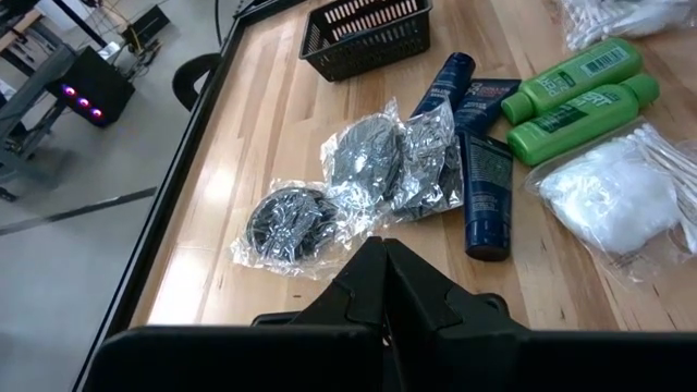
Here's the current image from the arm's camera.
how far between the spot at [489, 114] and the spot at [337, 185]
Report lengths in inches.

5.7 inches

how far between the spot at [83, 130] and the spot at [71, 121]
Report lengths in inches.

15.8 inches

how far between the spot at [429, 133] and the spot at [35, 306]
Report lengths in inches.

104.9 inches

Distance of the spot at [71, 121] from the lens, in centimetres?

355.3 centimetres

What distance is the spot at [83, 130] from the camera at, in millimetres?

3324 millimetres

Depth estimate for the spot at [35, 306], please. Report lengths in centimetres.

202.9 centimetres

